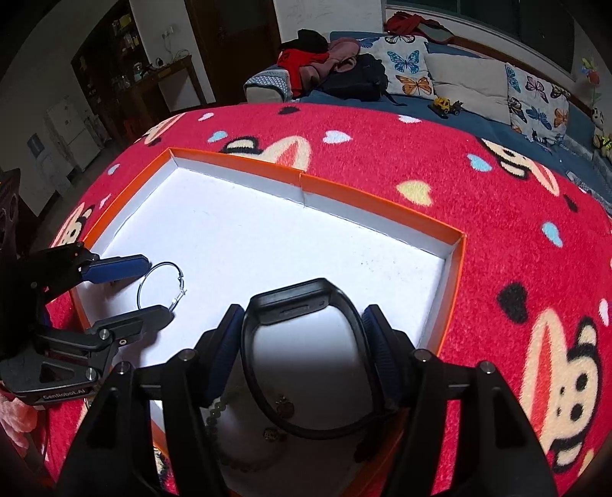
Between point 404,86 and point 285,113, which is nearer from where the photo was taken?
point 285,113

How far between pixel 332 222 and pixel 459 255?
90 millimetres

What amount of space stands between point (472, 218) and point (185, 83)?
110.86 inches

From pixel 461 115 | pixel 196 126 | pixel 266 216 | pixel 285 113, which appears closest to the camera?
pixel 266 216

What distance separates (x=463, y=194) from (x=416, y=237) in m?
0.085

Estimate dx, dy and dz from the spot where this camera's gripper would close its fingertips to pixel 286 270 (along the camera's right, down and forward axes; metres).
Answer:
(-0.014, -0.023, 0.021)

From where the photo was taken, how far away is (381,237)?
0.155 meters

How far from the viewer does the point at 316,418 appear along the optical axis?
100mm

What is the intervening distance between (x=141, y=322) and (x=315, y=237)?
0.130 m

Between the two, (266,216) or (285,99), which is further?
(285,99)

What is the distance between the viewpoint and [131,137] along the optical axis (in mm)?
1830

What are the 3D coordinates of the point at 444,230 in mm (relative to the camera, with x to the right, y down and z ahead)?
(83, -11, 124)

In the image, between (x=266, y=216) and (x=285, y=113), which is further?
(x=285, y=113)

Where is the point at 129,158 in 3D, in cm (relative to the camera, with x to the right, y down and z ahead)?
(-33.4, -17.2, 32.5)

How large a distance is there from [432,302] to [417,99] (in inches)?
53.90

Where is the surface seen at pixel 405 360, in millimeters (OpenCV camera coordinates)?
(35, 40, 72)

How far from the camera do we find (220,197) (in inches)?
7.81

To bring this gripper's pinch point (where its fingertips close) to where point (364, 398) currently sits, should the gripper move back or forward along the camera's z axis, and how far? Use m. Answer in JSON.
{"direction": "back", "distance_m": 0.027}

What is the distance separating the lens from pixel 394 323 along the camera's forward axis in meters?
0.123

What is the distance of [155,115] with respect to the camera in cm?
205.0

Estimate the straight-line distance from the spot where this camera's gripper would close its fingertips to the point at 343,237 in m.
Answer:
0.058

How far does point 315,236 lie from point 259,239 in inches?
1.60

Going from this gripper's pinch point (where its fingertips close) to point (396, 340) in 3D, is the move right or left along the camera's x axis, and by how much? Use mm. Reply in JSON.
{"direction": "right", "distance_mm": 35}

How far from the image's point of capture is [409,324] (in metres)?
0.121

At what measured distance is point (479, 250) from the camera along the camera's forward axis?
143 millimetres

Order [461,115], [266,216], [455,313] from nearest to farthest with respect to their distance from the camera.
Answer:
[455,313], [266,216], [461,115]

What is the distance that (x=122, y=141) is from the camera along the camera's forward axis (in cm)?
184.3
